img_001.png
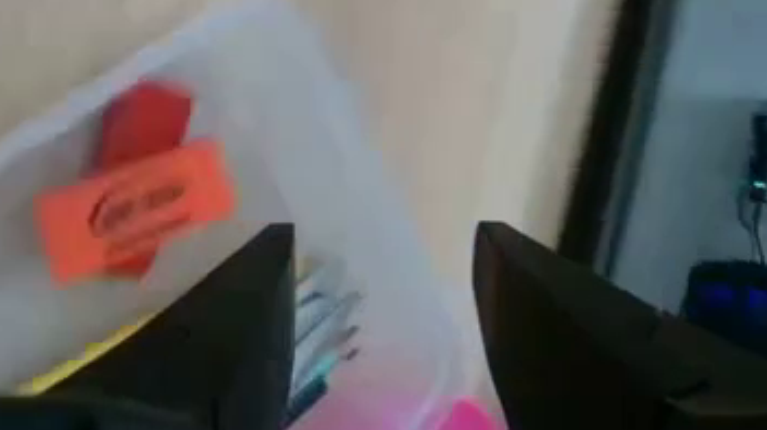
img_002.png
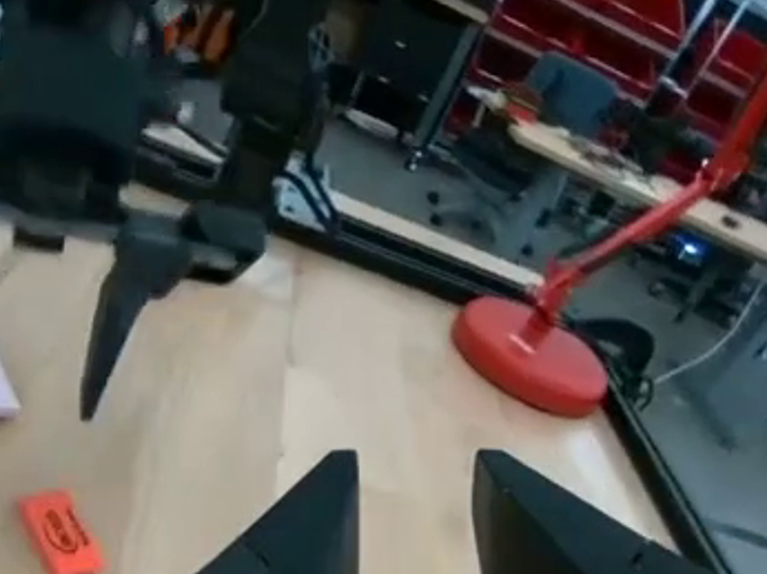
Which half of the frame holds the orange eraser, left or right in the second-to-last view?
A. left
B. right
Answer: A.
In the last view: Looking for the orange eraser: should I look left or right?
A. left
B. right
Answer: A.
